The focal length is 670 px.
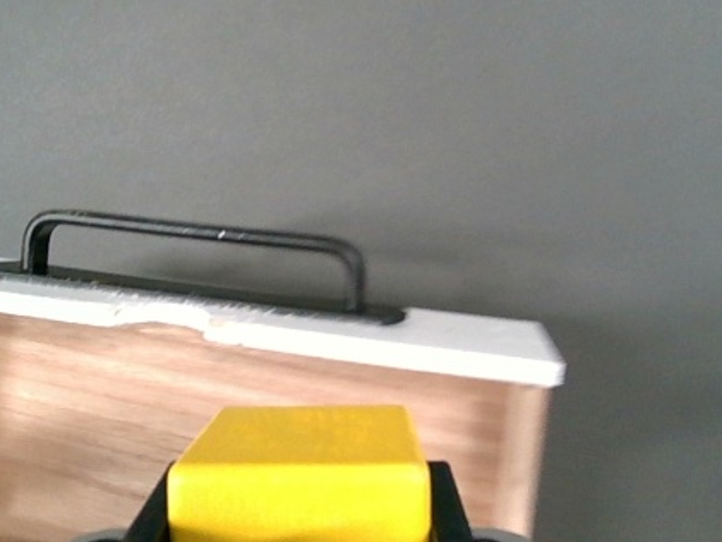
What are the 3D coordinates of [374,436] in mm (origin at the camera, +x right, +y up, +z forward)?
(3, -35, 141)

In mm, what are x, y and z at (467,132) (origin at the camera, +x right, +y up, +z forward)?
(66, 86, 417)

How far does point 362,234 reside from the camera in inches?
17.16

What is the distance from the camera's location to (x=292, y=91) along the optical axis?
1.398 feet

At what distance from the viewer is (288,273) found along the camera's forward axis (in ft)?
1.47

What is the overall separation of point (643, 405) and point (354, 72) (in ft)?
0.93

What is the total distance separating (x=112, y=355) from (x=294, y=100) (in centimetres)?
19.7

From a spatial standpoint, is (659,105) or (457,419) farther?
(659,105)

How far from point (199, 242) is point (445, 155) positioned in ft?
0.57

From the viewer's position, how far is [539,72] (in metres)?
0.41

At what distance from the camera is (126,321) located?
0.27 metres

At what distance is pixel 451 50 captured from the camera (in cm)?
41.0

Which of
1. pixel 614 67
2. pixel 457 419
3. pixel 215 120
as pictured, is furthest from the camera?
pixel 215 120

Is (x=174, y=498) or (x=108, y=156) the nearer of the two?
(x=174, y=498)

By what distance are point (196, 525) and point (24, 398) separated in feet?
0.90

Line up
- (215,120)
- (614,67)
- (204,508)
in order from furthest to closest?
(215,120) > (614,67) > (204,508)

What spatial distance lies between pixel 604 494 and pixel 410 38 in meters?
0.32

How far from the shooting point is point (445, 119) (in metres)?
0.42

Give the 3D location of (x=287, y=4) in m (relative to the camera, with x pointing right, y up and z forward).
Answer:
(-0.047, 0.169, 0.418)

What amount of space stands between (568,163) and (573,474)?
204 mm

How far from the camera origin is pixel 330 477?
12.0 centimetres

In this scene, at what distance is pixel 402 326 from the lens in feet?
0.94
